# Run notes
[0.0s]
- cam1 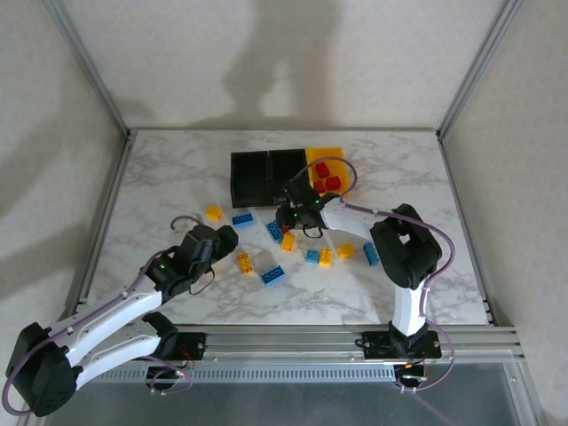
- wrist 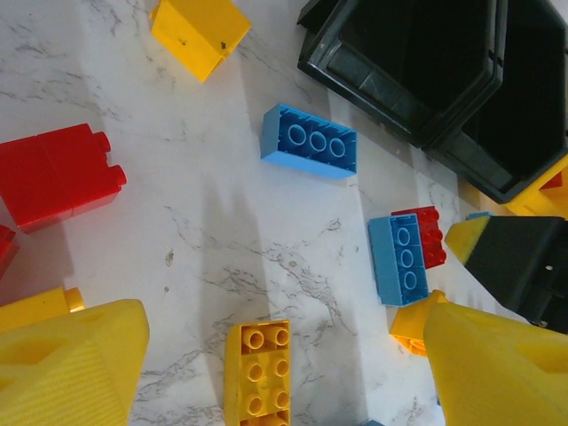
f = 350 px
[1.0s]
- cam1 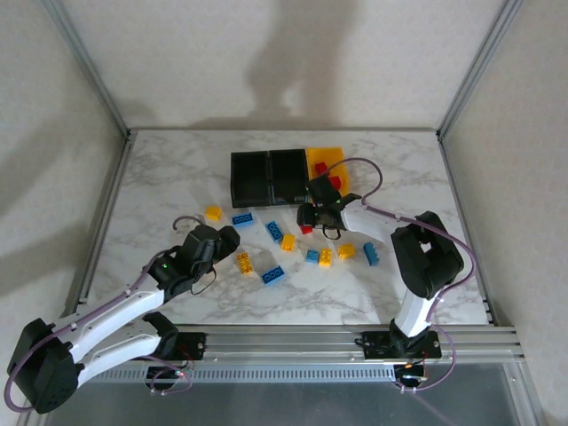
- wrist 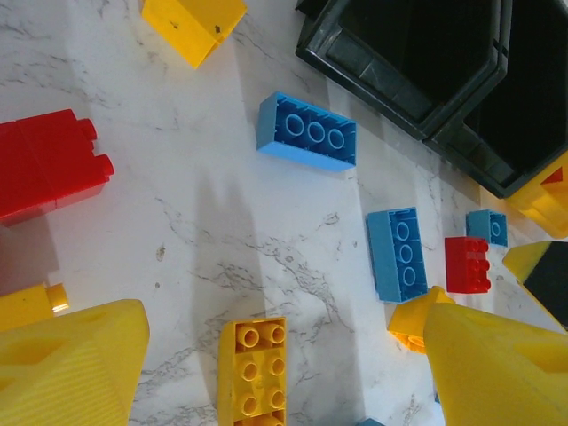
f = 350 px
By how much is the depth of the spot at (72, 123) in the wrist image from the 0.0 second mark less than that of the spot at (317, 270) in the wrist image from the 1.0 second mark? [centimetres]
5.9
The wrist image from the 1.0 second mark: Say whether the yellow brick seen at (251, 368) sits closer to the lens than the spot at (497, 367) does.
No.
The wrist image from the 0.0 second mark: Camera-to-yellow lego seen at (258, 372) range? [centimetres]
18.0
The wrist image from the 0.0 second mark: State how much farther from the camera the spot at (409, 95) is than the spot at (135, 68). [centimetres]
5.3
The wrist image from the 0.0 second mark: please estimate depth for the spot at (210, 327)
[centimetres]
19.1
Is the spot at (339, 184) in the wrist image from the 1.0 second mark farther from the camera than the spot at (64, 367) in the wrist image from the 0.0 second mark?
Yes.
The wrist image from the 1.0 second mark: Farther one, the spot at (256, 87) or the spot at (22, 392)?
spot at (256, 87)
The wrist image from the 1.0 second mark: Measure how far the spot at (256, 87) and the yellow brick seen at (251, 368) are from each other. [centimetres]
16.4
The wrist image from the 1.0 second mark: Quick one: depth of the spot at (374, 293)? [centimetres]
25.3
